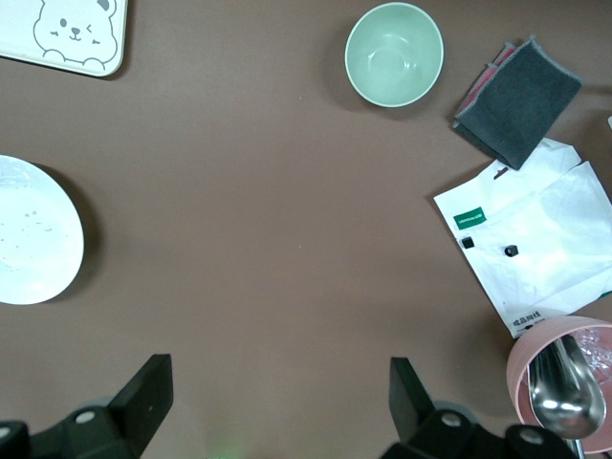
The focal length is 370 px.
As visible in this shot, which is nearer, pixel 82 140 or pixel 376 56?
pixel 376 56

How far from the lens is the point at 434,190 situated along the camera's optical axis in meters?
0.539

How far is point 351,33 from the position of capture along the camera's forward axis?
0.451 meters

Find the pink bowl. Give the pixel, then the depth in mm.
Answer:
(522, 369), 501 mm

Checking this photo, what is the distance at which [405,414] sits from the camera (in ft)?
0.401

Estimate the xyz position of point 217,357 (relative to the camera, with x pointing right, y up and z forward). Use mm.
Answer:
(-149, -207, 606)

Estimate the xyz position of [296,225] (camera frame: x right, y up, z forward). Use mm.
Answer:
(-17, 9, 556)

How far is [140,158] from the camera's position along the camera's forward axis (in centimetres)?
54.2

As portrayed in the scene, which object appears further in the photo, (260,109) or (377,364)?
(377,364)

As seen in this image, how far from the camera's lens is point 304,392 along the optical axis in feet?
2.020

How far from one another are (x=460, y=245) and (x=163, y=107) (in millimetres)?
477

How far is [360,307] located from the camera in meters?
0.581

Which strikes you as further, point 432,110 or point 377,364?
point 377,364

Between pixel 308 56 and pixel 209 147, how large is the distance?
0.188 metres

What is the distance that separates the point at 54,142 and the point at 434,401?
0.714 m

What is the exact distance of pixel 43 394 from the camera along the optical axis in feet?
2.064

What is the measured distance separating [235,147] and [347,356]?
0.370 meters

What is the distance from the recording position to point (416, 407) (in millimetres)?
114
